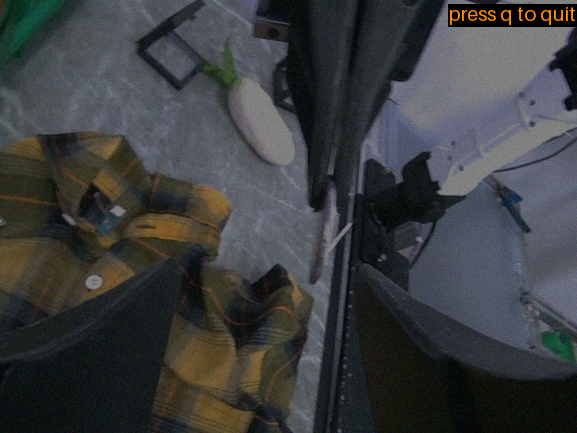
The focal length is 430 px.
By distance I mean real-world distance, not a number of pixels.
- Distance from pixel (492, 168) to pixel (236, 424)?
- About 16.2 inches, straight-line.
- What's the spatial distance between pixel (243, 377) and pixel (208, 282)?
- Close to 3.8 inches.
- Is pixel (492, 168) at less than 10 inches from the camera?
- No.
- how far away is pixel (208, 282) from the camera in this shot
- Looks like 15.3 inches.
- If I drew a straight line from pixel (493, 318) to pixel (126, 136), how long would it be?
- 29.3 inches or so.
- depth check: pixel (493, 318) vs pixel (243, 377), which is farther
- Farther: pixel (493, 318)
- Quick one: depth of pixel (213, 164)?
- Roughly 20.9 inches from the viewpoint.
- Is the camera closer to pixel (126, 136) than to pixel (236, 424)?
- No.
